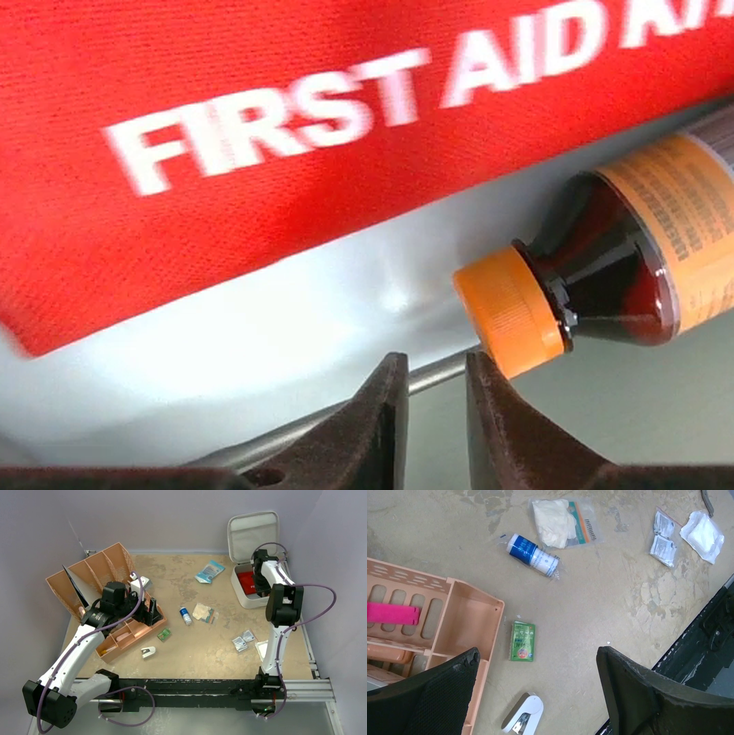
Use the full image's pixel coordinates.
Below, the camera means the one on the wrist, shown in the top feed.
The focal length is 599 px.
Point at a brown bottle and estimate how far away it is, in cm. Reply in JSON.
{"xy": [687, 222], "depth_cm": 12.4}
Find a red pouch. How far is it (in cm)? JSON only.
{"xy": [261, 114], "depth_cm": 9.6}
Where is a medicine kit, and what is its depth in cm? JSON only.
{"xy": [427, 140], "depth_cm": 11.1}
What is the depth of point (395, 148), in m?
0.109
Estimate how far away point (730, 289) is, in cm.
12.9
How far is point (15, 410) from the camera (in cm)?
13.8
